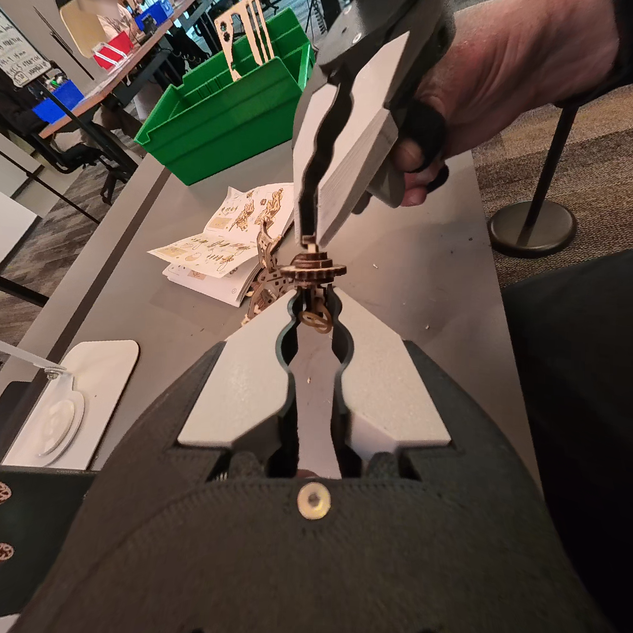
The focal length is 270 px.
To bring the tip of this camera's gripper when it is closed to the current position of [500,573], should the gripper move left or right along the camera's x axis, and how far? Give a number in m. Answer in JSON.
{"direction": "right", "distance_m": 0.028}

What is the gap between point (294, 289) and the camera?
0.424ft

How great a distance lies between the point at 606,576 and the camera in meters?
0.124

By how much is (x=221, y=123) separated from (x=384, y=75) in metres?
0.400

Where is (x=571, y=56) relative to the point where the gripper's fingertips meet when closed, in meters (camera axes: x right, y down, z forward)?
(0.156, -0.144, 0.011)

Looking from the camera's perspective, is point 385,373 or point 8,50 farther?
point 8,50

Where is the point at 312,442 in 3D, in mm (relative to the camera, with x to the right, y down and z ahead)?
(-3, 96, 202)

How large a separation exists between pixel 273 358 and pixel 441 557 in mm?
61

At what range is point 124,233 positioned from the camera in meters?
0.543

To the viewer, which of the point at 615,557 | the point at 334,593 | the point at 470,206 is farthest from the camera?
the point at 470,206

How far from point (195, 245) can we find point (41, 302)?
191.5cm

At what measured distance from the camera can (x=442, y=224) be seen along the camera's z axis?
0.249m

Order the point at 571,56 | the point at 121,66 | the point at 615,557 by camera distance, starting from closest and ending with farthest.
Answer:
the point at 615,557, the point at 571,56, the point at 121,66

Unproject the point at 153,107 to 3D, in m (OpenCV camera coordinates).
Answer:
(-1.702, -2.183, 2.772)

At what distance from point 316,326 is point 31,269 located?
13.660ft

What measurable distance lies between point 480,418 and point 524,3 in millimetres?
226

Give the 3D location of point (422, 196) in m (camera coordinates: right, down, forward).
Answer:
(0.078, -0.088, 0.196)

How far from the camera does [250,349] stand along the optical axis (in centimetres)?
9.0

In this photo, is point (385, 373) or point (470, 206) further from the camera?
point (470, 206)

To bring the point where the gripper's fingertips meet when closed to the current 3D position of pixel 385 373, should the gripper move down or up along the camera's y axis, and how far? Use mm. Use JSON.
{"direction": "down", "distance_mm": 33}

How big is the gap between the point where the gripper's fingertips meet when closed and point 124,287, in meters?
0.424

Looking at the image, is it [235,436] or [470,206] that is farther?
[470,206]

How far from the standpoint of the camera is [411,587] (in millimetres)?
40

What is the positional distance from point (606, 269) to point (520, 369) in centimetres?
11.2

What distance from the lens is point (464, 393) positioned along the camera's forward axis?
75 millimetres

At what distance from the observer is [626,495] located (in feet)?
0.440

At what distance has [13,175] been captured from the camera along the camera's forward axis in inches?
146.98
